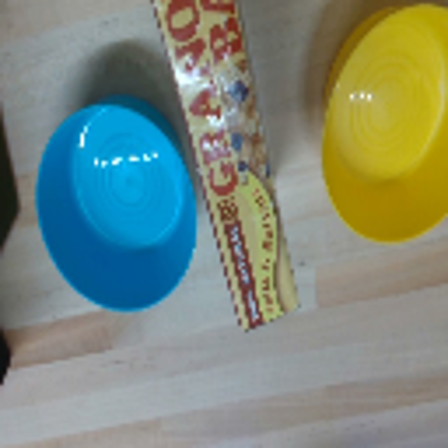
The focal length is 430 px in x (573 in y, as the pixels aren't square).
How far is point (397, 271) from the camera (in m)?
0.396
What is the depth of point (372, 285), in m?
0.402
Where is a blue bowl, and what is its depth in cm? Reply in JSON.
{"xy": [113, 204], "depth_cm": 36.9}
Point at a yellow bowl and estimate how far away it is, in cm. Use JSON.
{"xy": [390, 113], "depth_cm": 34.6}
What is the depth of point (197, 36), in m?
0.206
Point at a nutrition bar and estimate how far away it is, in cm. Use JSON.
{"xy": [229, 159], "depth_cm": 22.5}
